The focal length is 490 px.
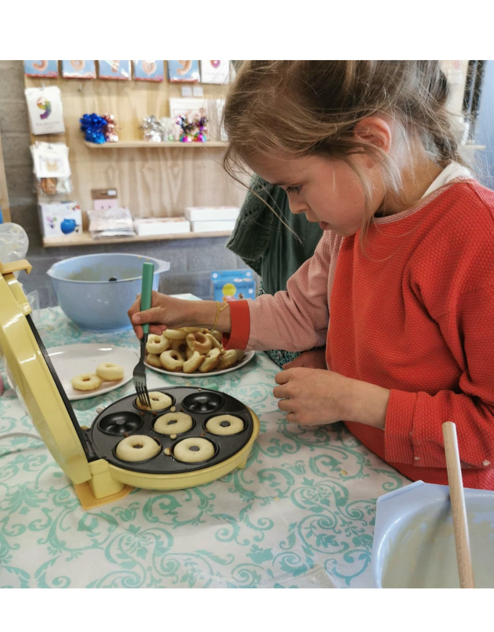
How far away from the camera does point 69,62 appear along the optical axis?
2.42 meters

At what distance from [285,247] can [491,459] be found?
84cm

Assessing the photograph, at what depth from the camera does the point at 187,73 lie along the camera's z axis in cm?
266

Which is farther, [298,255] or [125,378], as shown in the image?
[298,255]

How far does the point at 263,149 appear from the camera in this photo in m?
0.66

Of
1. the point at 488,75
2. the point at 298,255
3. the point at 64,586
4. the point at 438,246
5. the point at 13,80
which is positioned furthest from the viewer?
the point at 13,80

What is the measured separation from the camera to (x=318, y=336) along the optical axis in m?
1.02

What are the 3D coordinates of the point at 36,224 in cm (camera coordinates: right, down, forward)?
(-112, -49, 262)

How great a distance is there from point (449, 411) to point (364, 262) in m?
0.27

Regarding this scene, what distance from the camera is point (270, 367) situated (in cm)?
105

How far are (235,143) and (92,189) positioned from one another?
87.1 inches

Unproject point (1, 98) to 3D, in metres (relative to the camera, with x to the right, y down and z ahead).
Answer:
(-1.19, -1.06, 2.39)

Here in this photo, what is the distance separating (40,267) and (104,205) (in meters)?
0.48

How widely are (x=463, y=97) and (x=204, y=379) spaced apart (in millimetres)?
663

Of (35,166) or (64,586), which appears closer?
(64,586)

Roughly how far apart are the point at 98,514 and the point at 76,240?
7.03 ft

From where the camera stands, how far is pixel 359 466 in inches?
28.7

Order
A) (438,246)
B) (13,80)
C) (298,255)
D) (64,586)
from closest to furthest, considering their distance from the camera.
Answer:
(64,586) → (438,246) → (298,255) → (13,80)

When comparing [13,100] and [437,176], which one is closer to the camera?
[437,176]

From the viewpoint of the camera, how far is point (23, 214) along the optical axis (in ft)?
8.46

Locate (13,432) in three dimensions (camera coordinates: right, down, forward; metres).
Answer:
(-0.38, 0.19, 0.79)

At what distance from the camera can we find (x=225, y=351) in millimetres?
1056

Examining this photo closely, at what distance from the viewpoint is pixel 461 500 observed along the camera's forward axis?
1.45 ft
